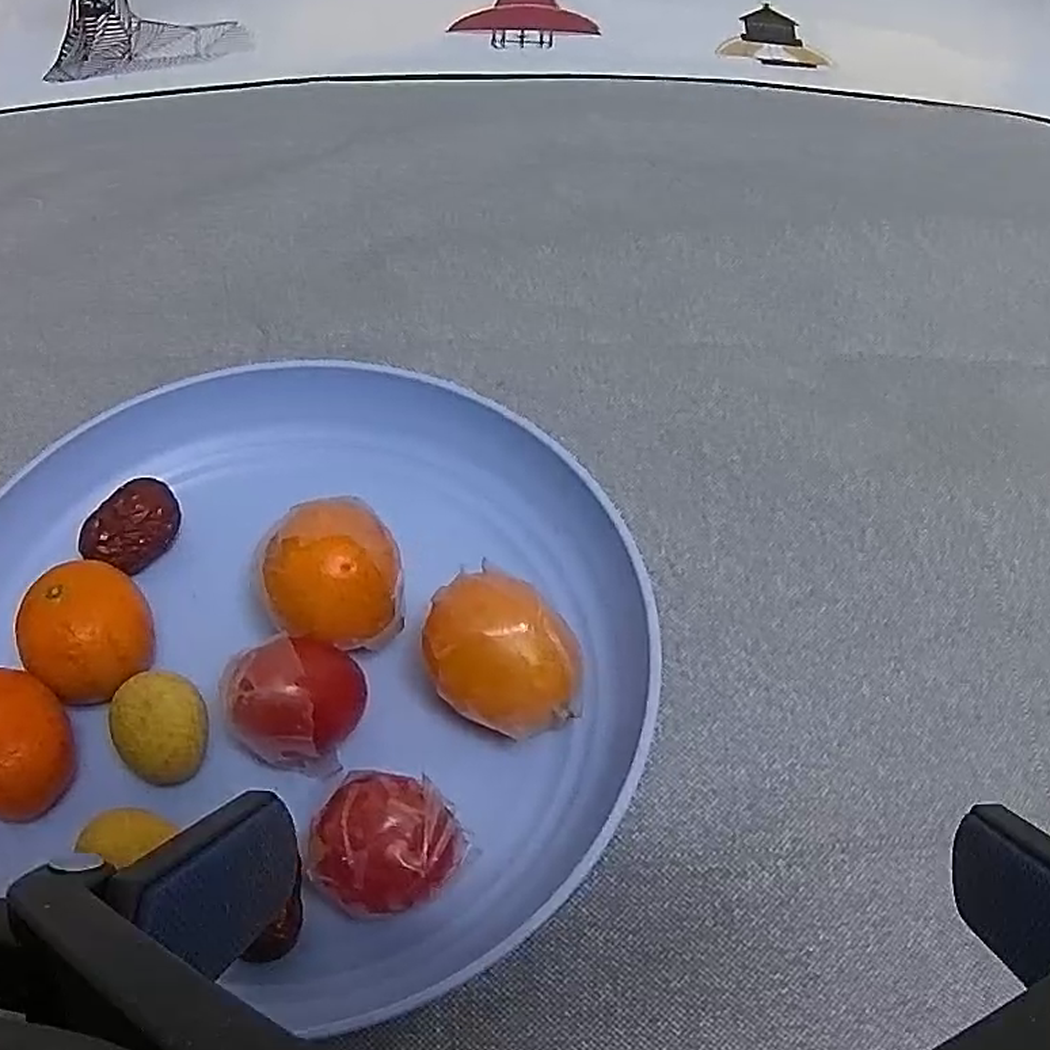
If a vertical crop line were drawn between the orange fruit at (87, 617) and the plastic-wrapped red fruit at (388, 844), which side, left or right, should you keep to retain the orange fruit at (87, 617)? Format: JSON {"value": "left"}
Scanning the picture left to right like English text, which would you reach first, the plastic-wrapped red fruit at (388, 844) or the orange fruit at (87, 617)? Format: JSON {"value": "the orange fruit"}
